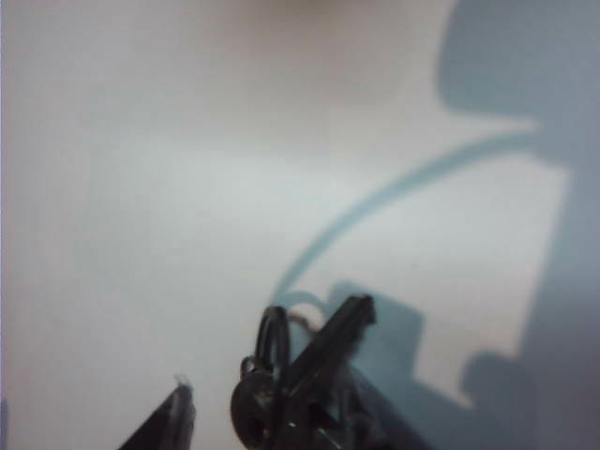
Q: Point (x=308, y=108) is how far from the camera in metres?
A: roughly 0.115 meters
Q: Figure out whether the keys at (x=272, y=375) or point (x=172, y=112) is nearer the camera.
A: the keys at (x=272, y=375)
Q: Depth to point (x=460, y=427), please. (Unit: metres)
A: roughly 0.092 meters
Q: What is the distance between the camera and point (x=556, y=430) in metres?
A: roughly 0.079 meters
